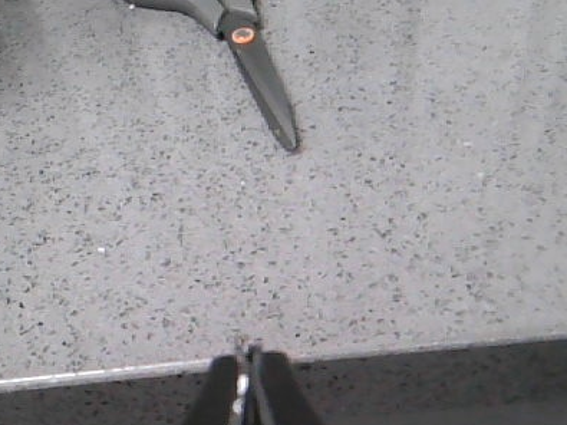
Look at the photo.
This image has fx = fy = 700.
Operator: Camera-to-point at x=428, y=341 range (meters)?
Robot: Roughly 0.220 meters.
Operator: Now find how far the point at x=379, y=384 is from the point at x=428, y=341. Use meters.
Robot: roughly 0.023 meters
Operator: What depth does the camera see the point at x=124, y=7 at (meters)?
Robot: The point at x=124, y=7 sits about 0.385 meters away.
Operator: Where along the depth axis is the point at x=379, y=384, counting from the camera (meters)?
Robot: 0.231 meters.
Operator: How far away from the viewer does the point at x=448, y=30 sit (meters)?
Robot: Maybe 0.343 meters.
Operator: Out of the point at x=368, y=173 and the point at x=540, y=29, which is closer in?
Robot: The point at x=368, y=173.
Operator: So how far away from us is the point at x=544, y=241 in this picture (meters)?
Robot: About 0.246 meters.
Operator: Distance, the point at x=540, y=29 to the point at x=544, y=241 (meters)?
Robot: Around 0.137 meters, point to point.
